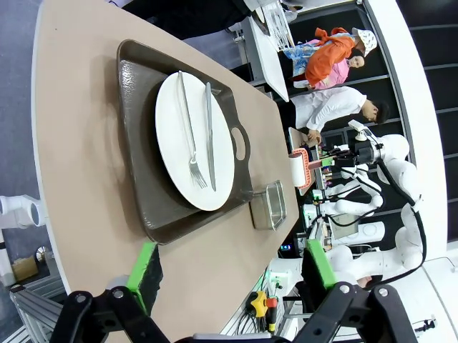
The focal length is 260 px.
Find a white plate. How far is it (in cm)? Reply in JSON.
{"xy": [172, 131], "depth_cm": 39.9}
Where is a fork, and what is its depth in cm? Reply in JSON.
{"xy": [196, 174], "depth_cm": 44.6}
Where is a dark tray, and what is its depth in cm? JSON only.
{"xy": [169, 217], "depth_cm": 37.7}
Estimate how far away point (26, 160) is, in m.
0.951
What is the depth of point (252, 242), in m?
0.663
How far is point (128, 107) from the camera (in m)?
0.333
